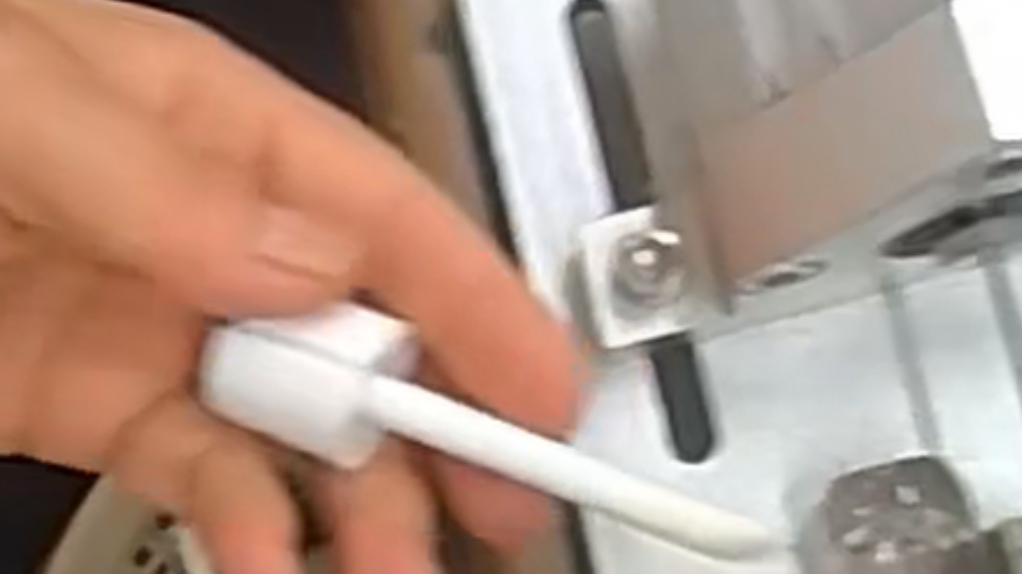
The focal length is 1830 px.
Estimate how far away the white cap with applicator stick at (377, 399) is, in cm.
23.9
